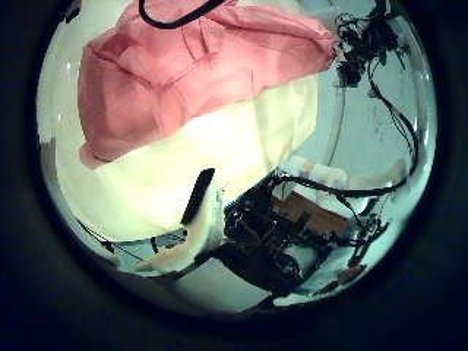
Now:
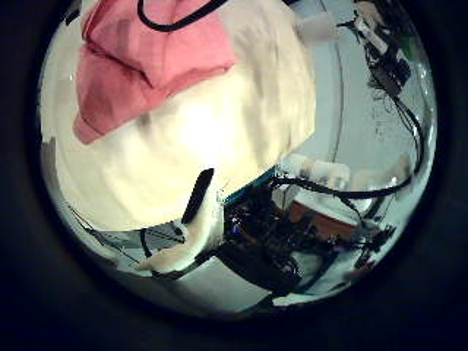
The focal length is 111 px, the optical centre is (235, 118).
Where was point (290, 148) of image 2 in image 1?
[291, 149]
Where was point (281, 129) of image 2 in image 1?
[283, 133]
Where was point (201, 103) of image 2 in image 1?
[199, 121]
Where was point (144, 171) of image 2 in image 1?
[149, 192]
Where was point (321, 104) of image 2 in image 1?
[323, 98]
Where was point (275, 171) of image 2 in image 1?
[275, 172]
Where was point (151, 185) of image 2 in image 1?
[158, 201]
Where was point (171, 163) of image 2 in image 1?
[175, 181]
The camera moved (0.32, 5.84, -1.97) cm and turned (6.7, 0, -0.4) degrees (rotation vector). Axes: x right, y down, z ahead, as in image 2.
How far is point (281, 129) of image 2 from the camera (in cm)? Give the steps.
Match in image 1: (283, 133)
Lens distortion: small
Without the rotation = (283, 133) rotated by (-6.7, 0, 0.4) degrees = (284, 147)
Parallax in y = 147 - 129 = 18 px
Pixels from centre = 147 - 118 = 29 px
Depth = (focal length · move down - pixels from centre · move ahead) / parallax = (111 · 5.84 - 29 · (-1.97)) / 18 = (648.24 - (-57.13)) / 18 = 705.37 / 18 = 39.2 cm
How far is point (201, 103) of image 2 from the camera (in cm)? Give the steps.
Match in image 1: (199, 121)
Lens distortion: small
Without the rotation = (199, 121) rotated by (-6.7, 0, 0.4) degrees = (199, 134)
Parallax in y = 134 - 103 = 31 px
Pixels from centre = 134 - 118 = 16 px
Depth = (focal length · move down - pixels from centre · move ahead) / parallax = (111 · 5.84 - 16 · (-1.97)) / 31 = (648.24 - (-31.52)) / 31 = 679.76 / 31 = 21.9 cm
